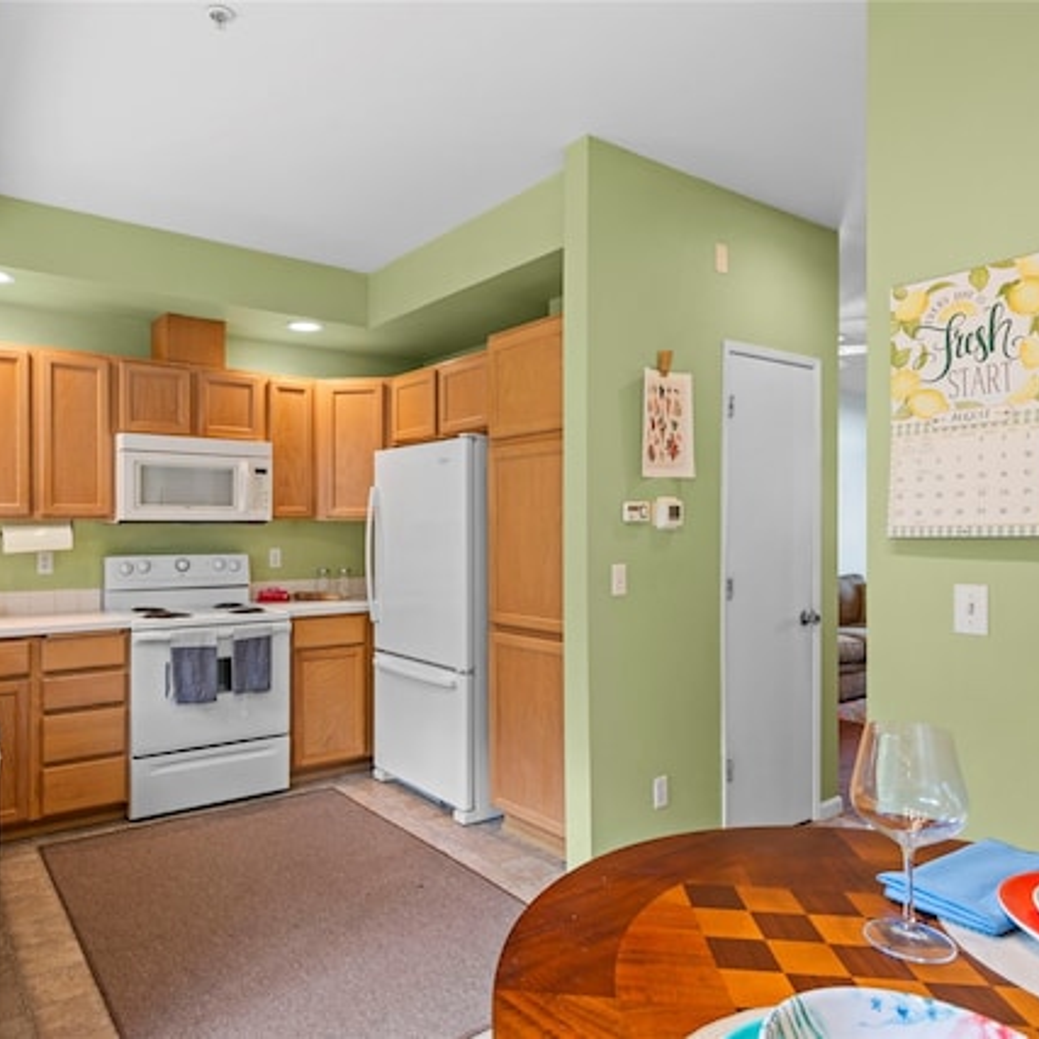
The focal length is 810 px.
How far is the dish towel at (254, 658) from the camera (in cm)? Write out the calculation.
Edge pixels: (252, 631), (252, 694)
Real size ~ 30.0 cm
Size in the image = 694 - 631 = 63 px
Distance from the camera = focal length * real size / size in the image = 810 * 30.0 / 63 = 385.7 cm
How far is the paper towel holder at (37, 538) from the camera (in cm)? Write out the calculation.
Edge pixels: (0, 540), (73, 538)
Real size ~ 35.4 cm
Size in the image = sqrt((73 - 0)**2 + (540 - 538)**2) = 73 px
Distance from the camera = focal length * real size / size in the image = 810 * 35.4 / 73 = 392.8 cm
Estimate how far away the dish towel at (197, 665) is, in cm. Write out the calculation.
Edge pixels: (193, 633), (193, 705)
Real size ~ 32.6 cm
Size in the image = 705 - 633 = 72 px
Distance from the camera = focal length * real size / size in the image = 810 * 32.6 / 72 = 366.8 cm
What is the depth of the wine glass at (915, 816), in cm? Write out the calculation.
Edge pixels: (908, 722), (908, 961)
Real size ~ 27.4 cm
Size in the image = 961 - 722 = 239 px
Distance from the camera = focal length * real size / size in the image = 810 * 27.4 / 239 = 92.9 cm
